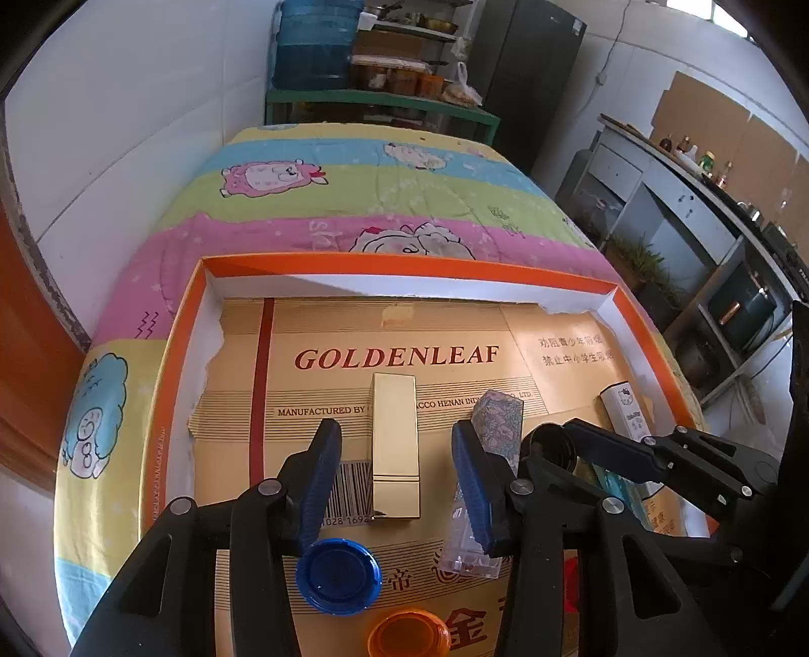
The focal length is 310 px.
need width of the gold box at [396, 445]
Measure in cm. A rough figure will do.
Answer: About 2cm.
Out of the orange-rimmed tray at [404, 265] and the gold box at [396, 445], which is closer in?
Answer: Looks like the gold box.
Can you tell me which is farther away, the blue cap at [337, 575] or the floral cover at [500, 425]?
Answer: The floral cover is farther.
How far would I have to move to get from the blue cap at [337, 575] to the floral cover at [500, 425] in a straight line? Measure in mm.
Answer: The distance is about 89mm.
